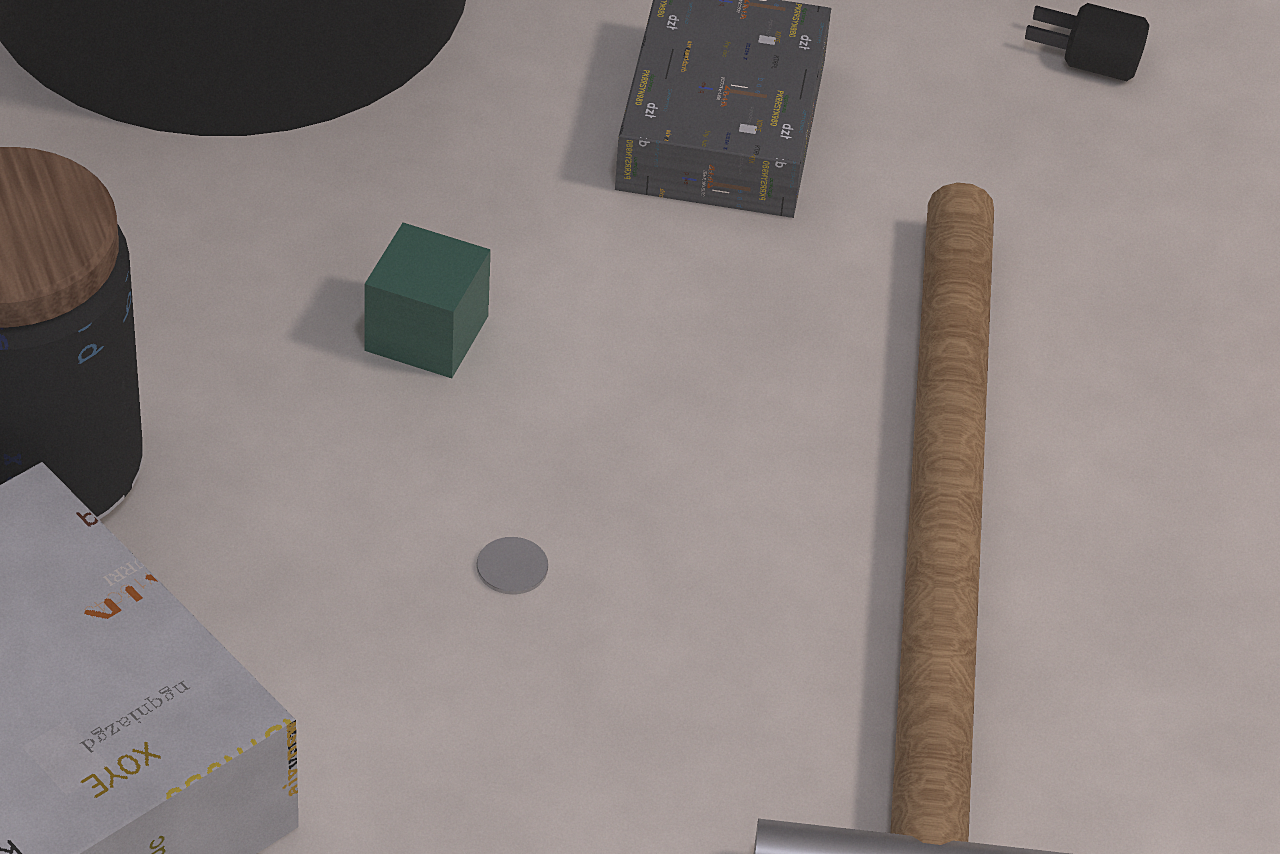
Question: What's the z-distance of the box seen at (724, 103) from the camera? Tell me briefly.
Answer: The camera is 1.33 m from the box seen at (724, 103).

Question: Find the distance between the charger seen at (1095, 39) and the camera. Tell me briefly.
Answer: That's 1.38 m.

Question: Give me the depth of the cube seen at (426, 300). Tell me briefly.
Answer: 1.24 m, roughly.

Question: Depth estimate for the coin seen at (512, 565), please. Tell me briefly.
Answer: 1.20 m, roughly.

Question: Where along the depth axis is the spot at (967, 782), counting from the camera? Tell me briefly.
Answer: 1.13 m.

